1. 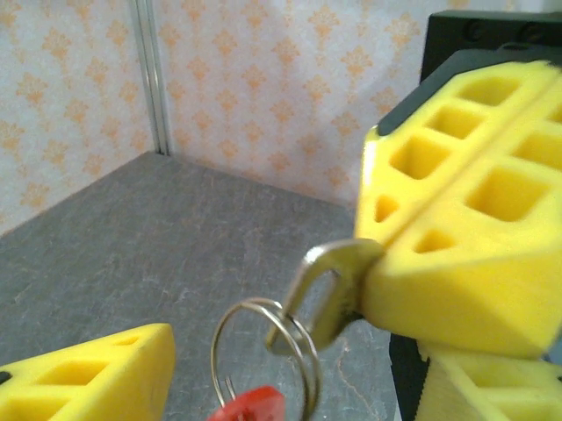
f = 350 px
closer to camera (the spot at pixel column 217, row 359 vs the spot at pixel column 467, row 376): the spot at pixel column 467, row 376
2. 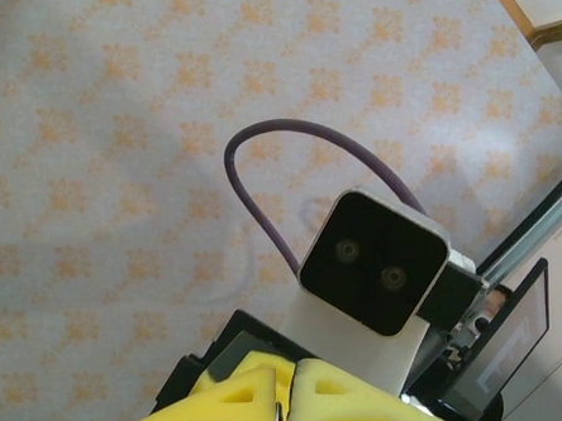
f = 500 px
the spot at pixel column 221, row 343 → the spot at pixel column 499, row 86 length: 729 mm
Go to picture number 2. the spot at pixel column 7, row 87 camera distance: 641 mm
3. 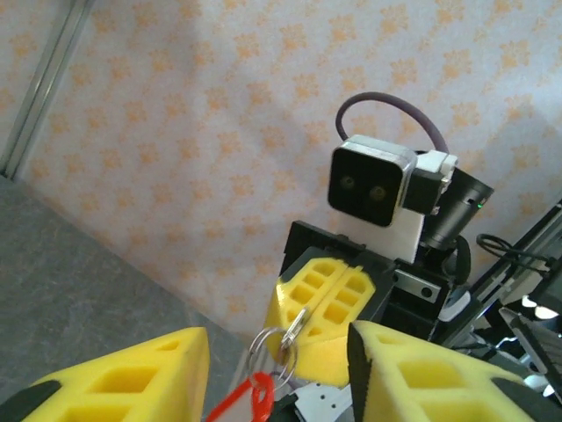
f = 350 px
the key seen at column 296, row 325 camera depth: 151 mm
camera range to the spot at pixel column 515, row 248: 672 mm
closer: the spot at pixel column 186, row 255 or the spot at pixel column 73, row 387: the spot at pixel column 73, row 387
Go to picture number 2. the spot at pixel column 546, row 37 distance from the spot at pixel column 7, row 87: 2153 mm
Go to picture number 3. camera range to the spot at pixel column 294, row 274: 180 mm
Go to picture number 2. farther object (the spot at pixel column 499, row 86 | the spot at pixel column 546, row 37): the spot at pixel column 546, row 37
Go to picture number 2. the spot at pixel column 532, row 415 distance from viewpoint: 3132 mm
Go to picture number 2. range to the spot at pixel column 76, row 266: 695 mm
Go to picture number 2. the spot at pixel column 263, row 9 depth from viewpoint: 684 mm
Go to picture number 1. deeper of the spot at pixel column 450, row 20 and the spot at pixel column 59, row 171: the spot at pixel column 59, row 171
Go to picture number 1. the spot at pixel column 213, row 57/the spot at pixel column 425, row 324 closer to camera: the spot at pixel column 425, row 324
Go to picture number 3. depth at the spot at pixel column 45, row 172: 816 mm
